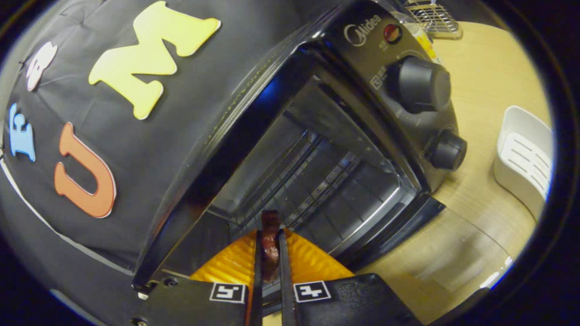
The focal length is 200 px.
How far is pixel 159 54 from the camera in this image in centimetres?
33.2

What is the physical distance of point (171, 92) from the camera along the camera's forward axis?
14.90 inches

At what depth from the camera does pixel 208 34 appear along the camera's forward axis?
1.155ft

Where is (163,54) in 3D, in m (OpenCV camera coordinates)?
(-0.315, -0.321, 0.336)

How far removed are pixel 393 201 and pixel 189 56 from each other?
1.754 feet

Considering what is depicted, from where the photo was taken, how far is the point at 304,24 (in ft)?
1.321

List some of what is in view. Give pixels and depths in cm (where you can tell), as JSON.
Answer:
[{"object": "brown food strip", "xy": [269, 236], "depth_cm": 12.2}, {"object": "open electric oven", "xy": [335, 134]}]

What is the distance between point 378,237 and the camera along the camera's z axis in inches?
7.29

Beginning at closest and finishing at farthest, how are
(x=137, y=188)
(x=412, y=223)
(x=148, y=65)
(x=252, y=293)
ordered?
1. (x=252, y=293)
2. (x=412, y=223)
3. (x=148, y=65)
4. (x=137, y=188)

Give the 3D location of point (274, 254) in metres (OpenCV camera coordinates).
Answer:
(-0.008, 0.067, 0.110)

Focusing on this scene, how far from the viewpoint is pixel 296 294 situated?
2.28 inches

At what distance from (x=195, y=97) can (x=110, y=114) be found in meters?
0.269

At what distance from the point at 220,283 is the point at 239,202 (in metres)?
0.428

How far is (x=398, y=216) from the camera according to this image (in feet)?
0.587

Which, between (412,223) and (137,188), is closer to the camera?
(412,223)

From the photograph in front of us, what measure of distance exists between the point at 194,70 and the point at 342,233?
1.629 feet

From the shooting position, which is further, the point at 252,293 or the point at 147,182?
the point at 147,182

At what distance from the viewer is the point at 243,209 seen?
451 millimetres
